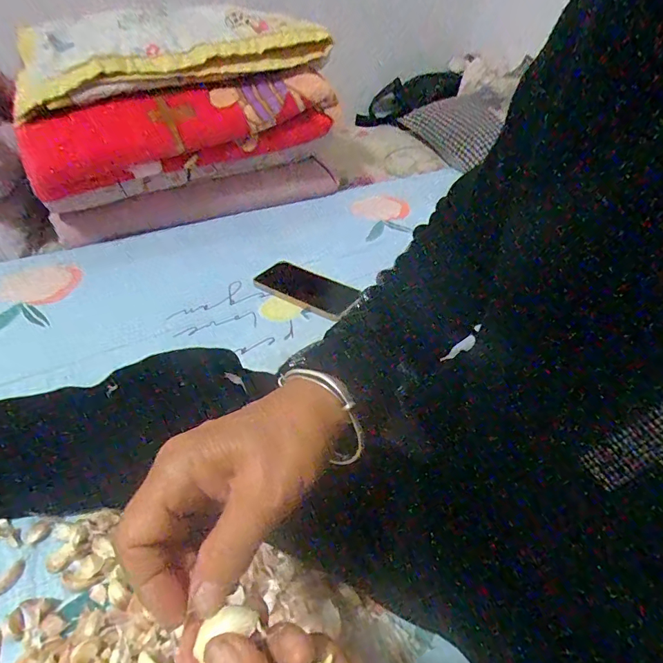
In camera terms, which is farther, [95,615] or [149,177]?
[149,177]

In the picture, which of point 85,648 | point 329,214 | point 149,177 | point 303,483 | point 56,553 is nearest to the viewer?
point 303,483

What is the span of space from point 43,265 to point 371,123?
1.064 m

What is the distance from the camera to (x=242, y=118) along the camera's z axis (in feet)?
2.695

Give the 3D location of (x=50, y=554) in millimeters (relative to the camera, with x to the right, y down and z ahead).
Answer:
(-245, 195, 382)

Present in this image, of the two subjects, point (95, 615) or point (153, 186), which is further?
point (153, 186)

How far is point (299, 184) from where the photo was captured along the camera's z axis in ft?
3.430

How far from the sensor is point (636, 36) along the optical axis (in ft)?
0.716

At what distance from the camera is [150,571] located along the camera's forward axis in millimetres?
180

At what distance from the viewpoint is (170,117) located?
69.9 centimetres

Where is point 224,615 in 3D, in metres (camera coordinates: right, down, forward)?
(-0.045, 0.120, 0.185)

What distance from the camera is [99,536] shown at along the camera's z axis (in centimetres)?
38.2

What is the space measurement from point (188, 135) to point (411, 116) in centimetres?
76.0

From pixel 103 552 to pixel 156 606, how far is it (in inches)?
9.70

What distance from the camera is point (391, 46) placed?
123.6 cm

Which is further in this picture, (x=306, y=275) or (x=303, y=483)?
(x=306, y=275)

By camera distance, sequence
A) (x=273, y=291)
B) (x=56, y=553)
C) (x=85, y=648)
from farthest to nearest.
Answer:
1. (x=273, y=291)
2. (x=56, y=553)
3. (x=85, y=648)

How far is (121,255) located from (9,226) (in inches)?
7.16

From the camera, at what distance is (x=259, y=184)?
0.928 meters

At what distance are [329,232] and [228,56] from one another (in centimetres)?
36.9

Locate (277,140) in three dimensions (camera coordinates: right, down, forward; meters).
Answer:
(-0.104, -0.370, 0.847)

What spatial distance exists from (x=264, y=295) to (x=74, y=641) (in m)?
0.467

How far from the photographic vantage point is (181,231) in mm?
802
